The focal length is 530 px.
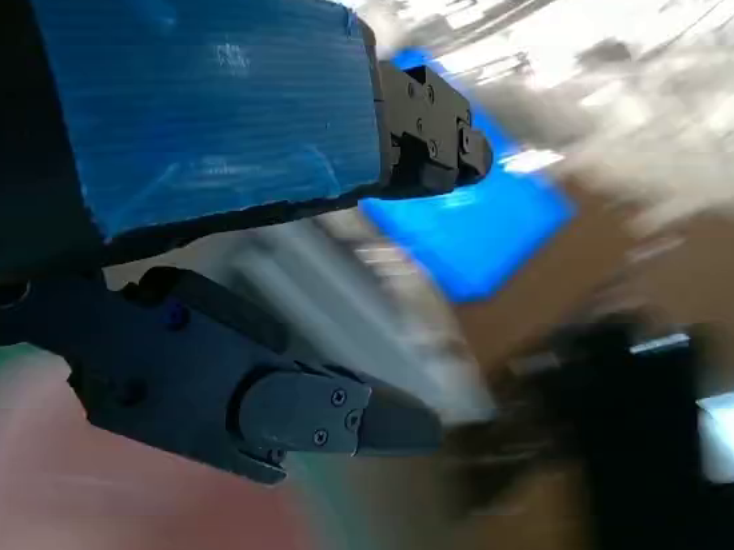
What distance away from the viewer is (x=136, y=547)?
30.8cm

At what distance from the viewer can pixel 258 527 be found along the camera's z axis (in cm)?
32.4

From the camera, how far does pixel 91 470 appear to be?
31.5 cm

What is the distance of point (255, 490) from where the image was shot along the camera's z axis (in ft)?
1.101

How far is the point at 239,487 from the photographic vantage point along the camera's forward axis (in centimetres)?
33.7

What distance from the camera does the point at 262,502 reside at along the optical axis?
33.1 centimetres

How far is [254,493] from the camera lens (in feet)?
1.098
